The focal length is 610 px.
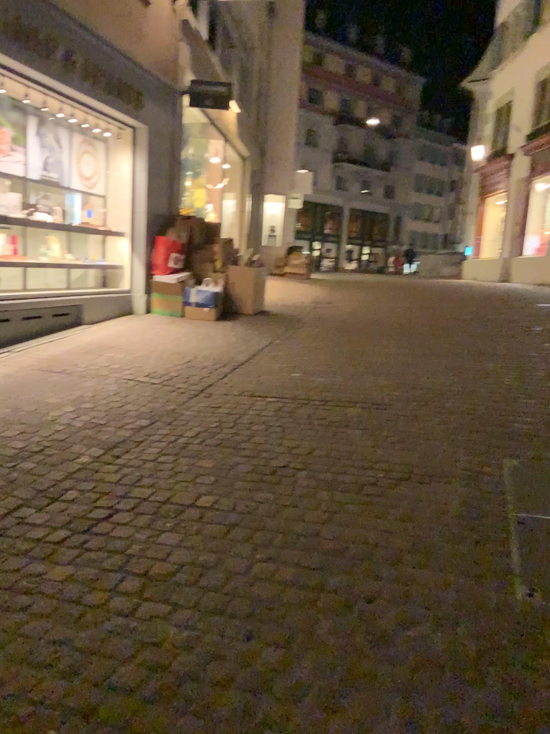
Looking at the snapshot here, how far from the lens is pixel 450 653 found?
179cm

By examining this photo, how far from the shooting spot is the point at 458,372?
4891 mm

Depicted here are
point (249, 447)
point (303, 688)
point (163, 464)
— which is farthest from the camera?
point (249, 447)

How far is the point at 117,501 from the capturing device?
2.81 meters

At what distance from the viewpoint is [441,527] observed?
251cm

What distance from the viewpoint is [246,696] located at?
5.38ft

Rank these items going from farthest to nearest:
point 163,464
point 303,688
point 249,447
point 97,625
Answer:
point 249,447 → point 163,464 → point 97,625 → point 303,688

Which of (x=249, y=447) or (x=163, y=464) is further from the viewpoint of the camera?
(x=249, y=447)

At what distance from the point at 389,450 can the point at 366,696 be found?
1797 millimetres

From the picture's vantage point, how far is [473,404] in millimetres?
4094

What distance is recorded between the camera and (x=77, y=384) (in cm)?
452

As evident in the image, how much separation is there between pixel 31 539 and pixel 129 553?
0.45 metres

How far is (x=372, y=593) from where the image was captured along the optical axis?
209 cm

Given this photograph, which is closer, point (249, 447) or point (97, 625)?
point (97, 625)

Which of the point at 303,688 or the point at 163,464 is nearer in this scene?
the point at 303,688

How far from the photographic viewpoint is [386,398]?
4273 millimetres

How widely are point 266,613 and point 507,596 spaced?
0.81 metres

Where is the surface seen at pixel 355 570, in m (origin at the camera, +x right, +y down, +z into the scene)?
(0.30, 0.77, 2.22)

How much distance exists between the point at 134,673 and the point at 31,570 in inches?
29.4

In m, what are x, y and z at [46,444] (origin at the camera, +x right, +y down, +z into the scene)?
(-1.29, 0.48, 3.46)

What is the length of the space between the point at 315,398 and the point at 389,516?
1.74 metres

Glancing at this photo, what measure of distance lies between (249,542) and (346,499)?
22.1 inches

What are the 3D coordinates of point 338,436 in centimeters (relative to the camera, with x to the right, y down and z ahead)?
(38, 45, 358)
